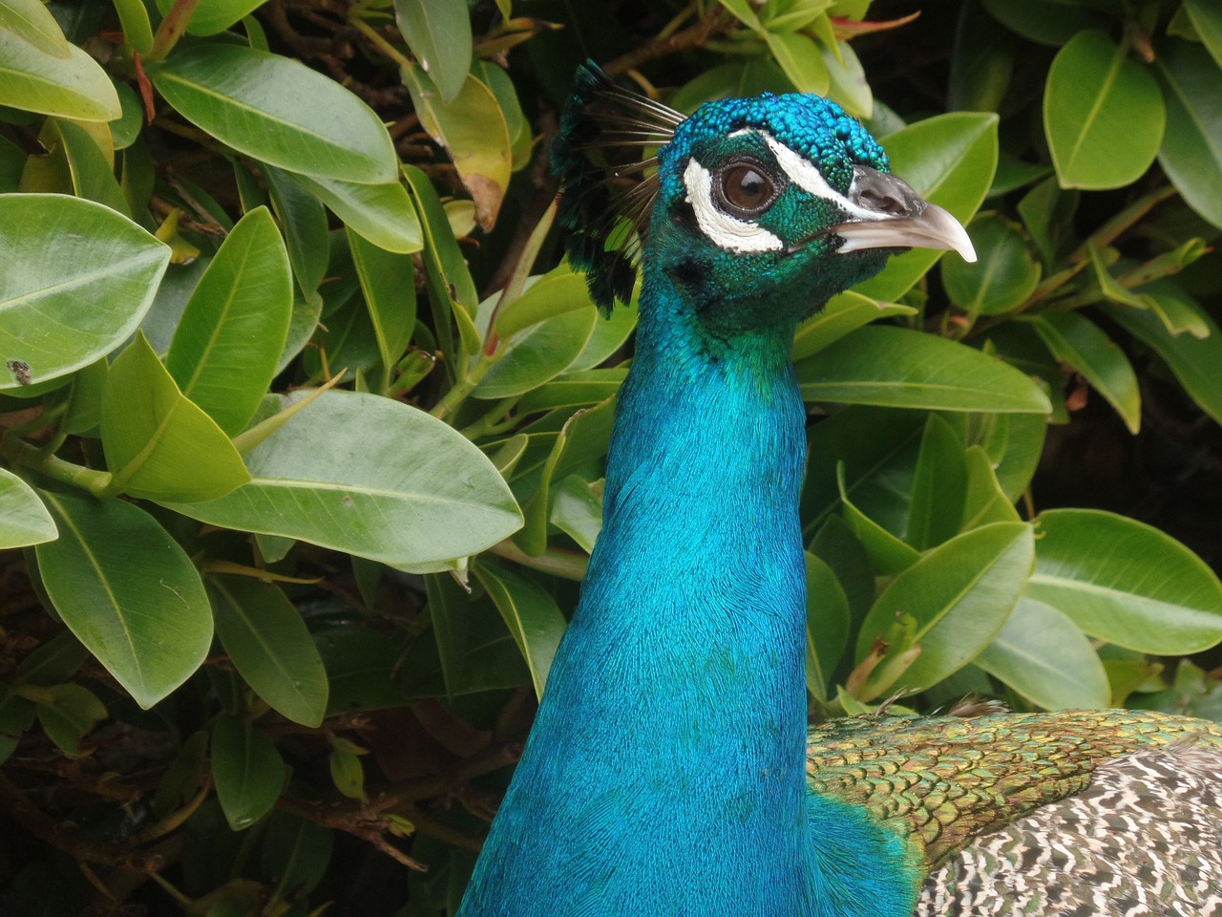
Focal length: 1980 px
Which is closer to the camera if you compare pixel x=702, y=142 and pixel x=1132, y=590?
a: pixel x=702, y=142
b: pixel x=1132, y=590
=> a
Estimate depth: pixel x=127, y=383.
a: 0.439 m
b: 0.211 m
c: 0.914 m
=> a
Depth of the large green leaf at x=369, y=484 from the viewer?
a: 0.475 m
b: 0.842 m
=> a
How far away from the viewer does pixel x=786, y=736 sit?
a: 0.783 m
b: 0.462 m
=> b
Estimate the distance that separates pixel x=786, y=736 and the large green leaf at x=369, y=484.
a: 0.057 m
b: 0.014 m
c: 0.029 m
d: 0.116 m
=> d
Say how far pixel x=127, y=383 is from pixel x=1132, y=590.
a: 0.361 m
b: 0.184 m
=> a
